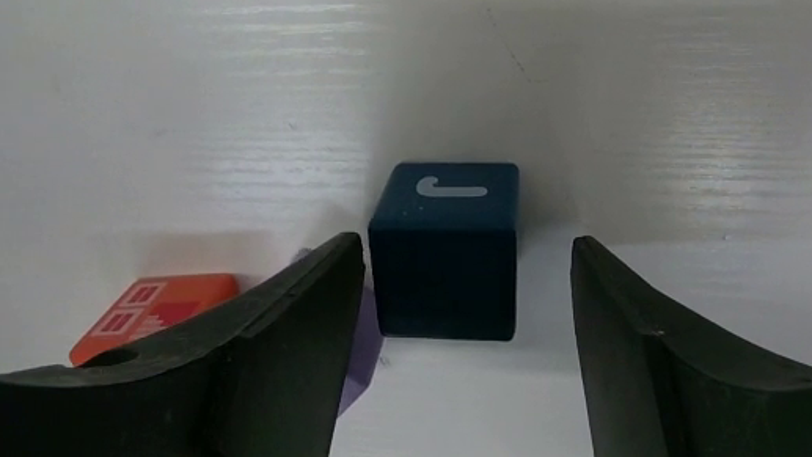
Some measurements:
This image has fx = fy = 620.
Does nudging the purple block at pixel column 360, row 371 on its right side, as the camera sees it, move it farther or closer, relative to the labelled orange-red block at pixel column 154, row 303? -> Closer.
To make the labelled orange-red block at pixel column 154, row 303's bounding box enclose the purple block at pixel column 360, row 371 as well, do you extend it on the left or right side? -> Right.
